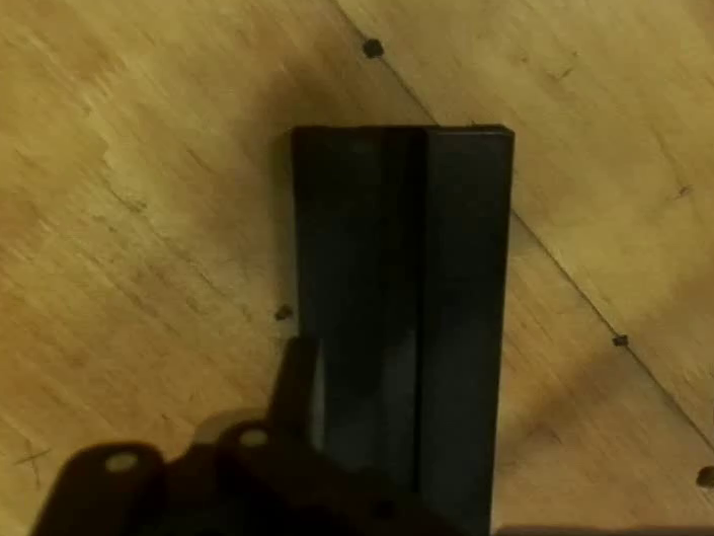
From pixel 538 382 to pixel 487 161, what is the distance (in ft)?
0.288

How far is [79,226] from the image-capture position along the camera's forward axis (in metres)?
0.230

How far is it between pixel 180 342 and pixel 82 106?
79mm

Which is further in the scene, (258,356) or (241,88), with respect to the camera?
(258,356)

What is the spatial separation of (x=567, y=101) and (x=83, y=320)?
16.6cm

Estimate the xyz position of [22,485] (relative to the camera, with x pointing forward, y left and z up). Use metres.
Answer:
(0.260, 0.114, -0.075)

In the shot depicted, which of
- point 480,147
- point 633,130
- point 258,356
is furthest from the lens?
point 258,356

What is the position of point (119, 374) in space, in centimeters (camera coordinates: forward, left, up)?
(24.7, 7.8, -3.5)

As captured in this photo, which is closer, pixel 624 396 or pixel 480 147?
pixel 480 147

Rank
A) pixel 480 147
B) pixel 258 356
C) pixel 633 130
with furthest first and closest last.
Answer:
pixel 258 356, pixel 633 130, pixel 480 147

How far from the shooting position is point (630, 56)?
21.8cm

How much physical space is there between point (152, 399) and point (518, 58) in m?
0.160

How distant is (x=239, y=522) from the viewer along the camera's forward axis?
4.54 inches

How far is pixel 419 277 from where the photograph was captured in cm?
21.5

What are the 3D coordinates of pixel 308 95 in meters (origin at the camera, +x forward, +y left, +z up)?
(0.219, 0.014, 0.051)

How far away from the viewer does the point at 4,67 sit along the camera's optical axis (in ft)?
0.705

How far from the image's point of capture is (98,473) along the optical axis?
0.105m

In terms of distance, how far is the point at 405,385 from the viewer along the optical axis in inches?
8.94

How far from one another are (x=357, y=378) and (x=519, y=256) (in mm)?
65

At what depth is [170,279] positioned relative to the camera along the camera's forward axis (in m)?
0.237

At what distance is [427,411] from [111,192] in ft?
0.384

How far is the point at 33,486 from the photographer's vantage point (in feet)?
0.853
